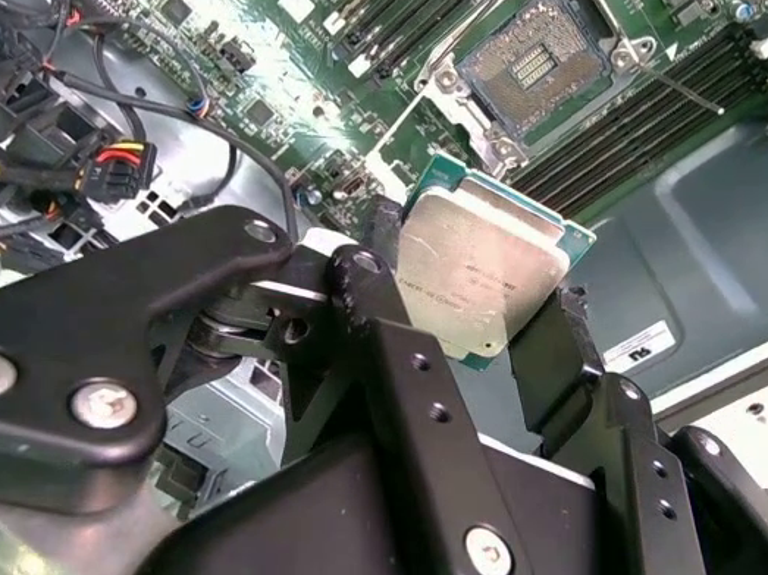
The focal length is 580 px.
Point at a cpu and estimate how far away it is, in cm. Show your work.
Position in the image: (482, 279)
Edge pixels: (401, 225), (541, 306)
Apparent span = √((541 − 401)² + (306 − 225)²) = 162 px
Real span ≈ 4.2 cm
Distance from the camera = focal length × real span / apparent span = 580 × 4.2 / 162 = 15.0 cm
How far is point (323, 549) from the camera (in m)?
0.062
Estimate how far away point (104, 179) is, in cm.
23.1
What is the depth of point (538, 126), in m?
0.301
